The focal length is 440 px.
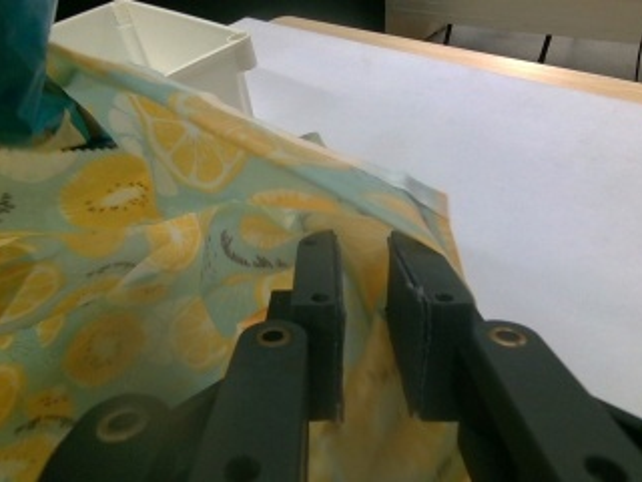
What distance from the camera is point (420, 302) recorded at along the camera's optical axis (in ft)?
0.259

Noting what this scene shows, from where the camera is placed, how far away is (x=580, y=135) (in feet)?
0.976

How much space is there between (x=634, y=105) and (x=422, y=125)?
15.0 cm

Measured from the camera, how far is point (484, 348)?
69 millimetres

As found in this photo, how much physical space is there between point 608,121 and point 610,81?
0.099 meters

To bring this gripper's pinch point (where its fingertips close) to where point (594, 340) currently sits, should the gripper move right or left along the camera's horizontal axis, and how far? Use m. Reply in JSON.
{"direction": "right", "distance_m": 0.115}

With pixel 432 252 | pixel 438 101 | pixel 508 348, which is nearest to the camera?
pixel 508 348

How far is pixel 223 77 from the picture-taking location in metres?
0.339

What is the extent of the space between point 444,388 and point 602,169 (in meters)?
0.255

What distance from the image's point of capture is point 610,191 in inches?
10.09

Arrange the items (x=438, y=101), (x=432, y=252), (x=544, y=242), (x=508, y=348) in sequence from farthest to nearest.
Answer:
(x=438, y=101) → (x=544, y=242) → (x=432, y=252) → (x=508, y=348)

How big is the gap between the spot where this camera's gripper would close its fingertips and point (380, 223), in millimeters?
20

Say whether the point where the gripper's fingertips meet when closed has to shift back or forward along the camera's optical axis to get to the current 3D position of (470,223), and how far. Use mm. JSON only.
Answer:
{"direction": "forward", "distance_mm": 149}

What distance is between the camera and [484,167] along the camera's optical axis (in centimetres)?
29.4

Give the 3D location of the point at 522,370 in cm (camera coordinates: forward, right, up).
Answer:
(6.3, 2.9, -1.9)

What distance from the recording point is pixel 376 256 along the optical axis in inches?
4.99

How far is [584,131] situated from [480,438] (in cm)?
30.0

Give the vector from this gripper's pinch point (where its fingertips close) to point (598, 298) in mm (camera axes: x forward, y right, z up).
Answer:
(98, 126, -21)

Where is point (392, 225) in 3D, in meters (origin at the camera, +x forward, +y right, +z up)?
(0.124, 0.020, 0.004)

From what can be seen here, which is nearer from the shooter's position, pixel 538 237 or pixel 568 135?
pixel 538 237

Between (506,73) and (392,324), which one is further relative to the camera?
(506,73)

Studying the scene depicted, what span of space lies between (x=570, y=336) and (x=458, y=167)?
0.139 m

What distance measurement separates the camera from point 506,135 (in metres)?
0.313

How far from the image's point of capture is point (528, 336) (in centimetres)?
7.1

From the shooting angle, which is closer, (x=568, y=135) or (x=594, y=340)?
(x=594, y=340)

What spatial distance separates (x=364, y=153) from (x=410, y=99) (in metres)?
0.083

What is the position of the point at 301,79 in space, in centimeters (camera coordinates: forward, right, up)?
(44.7, -1.9, 16.6)
